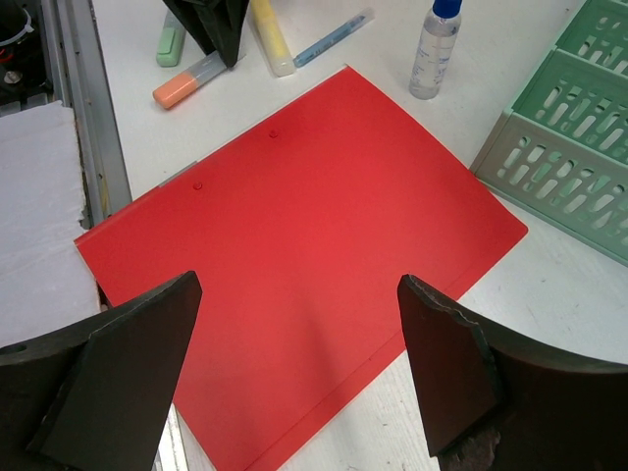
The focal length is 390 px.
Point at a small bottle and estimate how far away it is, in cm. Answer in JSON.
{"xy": [442, 25], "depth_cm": 32.6}
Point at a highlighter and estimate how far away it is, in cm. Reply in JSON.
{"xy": [210, 66], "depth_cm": 41.9}
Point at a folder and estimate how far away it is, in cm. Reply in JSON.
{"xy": [299, 225], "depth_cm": 33.4}
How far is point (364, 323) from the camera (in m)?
0.304
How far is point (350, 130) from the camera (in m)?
0.369
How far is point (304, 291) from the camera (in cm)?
31.2
